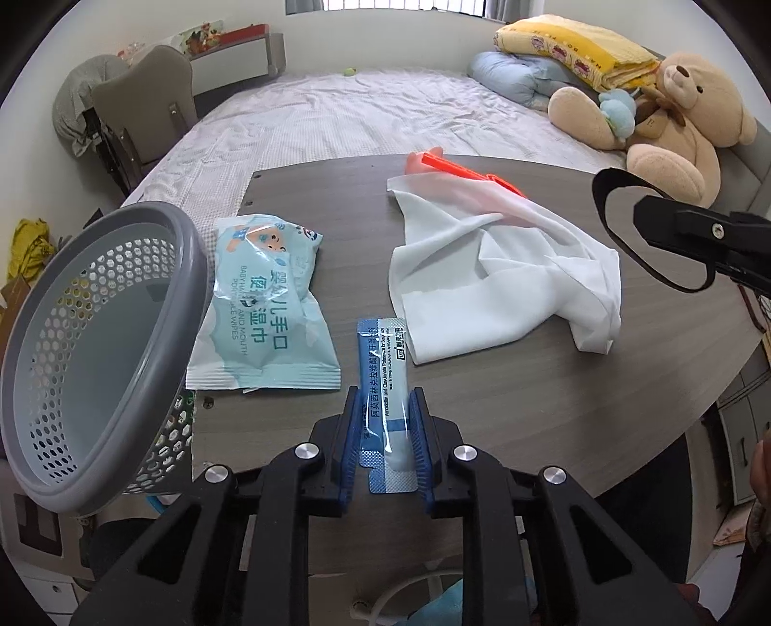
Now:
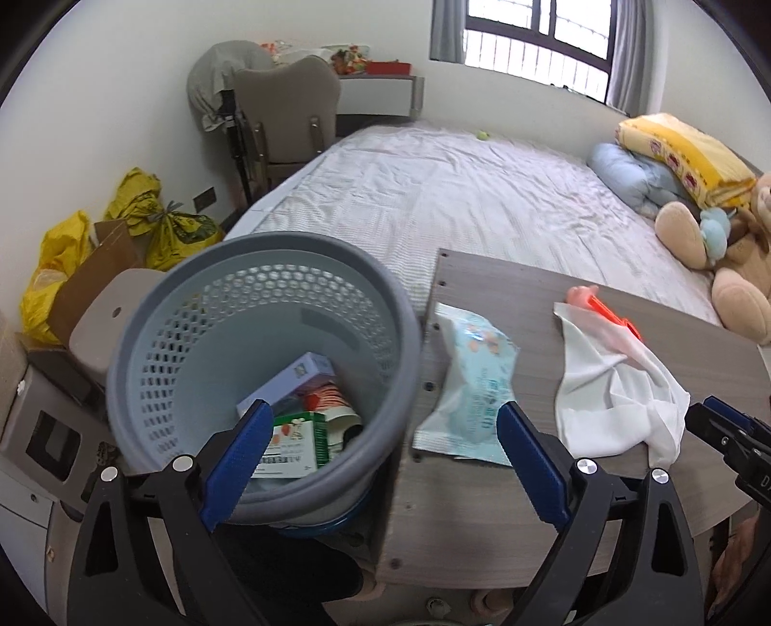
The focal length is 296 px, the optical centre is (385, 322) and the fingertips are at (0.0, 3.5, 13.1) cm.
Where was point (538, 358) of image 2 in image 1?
[366, 244]
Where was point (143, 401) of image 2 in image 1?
[34, 439]
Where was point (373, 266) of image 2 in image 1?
[164, 211]
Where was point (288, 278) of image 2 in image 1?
[122, 260]
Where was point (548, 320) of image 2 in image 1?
[383, 201]
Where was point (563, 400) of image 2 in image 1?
[402, 284]
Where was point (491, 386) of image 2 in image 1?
[255, 284]
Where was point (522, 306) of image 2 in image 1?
[347, 196]
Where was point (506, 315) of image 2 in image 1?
[326, 211]
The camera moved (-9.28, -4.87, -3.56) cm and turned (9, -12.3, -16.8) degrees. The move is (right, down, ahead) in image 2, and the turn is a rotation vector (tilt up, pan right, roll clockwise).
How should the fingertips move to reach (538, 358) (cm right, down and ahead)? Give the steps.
In image 1: (366, 244)
Lens distortion: too large to triangulate
Estimated depth ≈ 22.7 cm
Right of the camera ≈ 12.9 cm
Down from the camera ≈ 3.1 cm
From the fingertips = (right, down, depth) − fingertips = (12.9, 3.1, 22.7) − (0.0, 3.5, 13.1) = (12.9, -0.4, 9.6) cm
Between the fingers? no
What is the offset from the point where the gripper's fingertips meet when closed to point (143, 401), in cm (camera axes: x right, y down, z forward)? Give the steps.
In image 1: (34, 439)
Lens distortion: too large to triangulate
Estimated depth ≈ 18.8 cm
Right of the camera ≈ -21.3 cm
Down from the camera ≈ 7.0 cm
From the fingertips = (right, down, depth) − fingertips = (-21.3, 7.0, 18.8) − (0.0, 3.5, 13.1) = (-21.3, 3.5, 5.7) cm
Between the fingers? no
